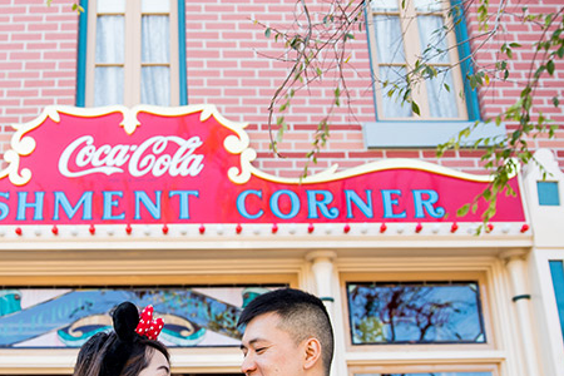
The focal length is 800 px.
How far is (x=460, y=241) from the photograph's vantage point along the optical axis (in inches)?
258

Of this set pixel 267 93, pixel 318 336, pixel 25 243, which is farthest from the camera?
pixel 267 93

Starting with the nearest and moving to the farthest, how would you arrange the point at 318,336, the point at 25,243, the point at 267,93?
the point at 318,336 → the point at 25,243 → the point at 267,93

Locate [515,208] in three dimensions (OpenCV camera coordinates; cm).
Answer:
(181, 18, 669)

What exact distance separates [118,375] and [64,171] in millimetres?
3742

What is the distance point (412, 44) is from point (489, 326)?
2.81 m

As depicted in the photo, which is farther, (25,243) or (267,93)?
(267,93)

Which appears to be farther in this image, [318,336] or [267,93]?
[267,93]

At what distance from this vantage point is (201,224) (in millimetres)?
6220

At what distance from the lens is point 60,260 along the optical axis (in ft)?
20.5

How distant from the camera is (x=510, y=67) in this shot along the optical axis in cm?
773

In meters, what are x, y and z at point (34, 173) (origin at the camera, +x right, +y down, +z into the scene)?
(-1.97, -0.12, 6.25)

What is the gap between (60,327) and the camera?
20.4 ft

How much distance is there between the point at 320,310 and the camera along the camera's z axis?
299 centimetres

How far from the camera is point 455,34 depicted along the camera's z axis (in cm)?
781

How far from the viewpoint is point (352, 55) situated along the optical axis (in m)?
7.57

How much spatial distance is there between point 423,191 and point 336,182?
2.25ft

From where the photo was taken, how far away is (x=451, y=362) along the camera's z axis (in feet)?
21.6

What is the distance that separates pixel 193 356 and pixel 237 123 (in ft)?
6.40

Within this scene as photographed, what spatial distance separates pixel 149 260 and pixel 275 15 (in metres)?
2.65

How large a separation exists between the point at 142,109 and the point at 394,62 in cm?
252

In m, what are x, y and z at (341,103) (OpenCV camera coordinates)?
(0.49, -0.72, 7.22)
